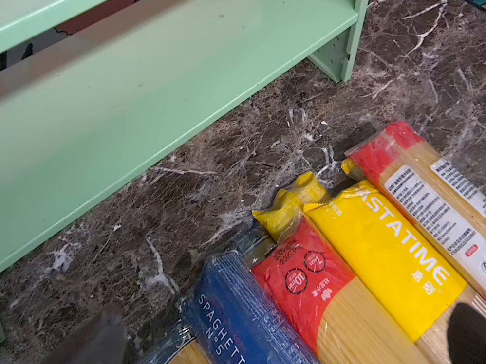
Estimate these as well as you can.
To head to the Pastatime pack at [387, 251], should the Barilla pack at [255, 337] move down or up in the image?
Up.

Someone wants to drag the Barilla pack at [255, 337] to the Pastatime pack at [387, 251]. Do they drag it right or left in the picture?
Right.

Will the fingertips stop short of the Barilla pack at [255, 337] if the gripper is pushed forward 43 millimeters?
Yes.

